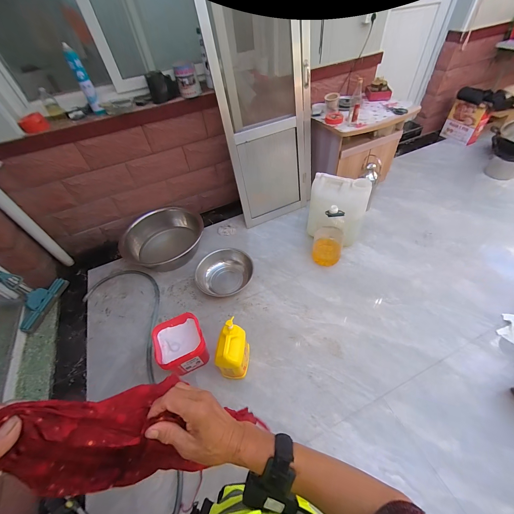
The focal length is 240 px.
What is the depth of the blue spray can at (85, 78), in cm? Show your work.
Opposite edges: (64, 42), (101, 114)
Physical size ≈ 44.7 cm
Size in pixels = √((101 − 64)² + (114 − 42)²) = 81 px
Depth = focal length × physical size / size in pixels = 240 × 44.7 / 81 = 132.4 cm
